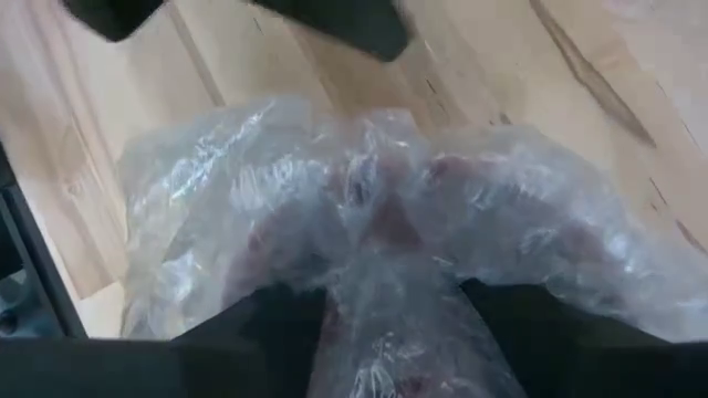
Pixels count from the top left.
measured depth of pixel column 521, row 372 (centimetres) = 7.1
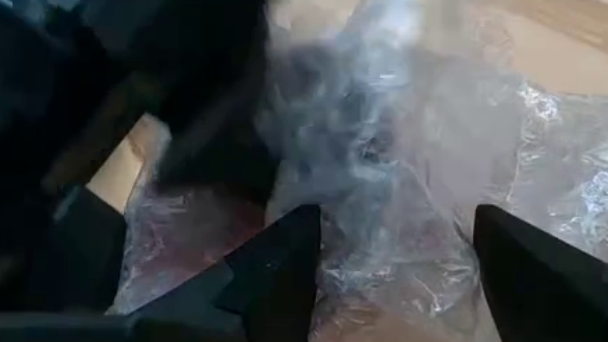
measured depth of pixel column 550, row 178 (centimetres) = 14.2
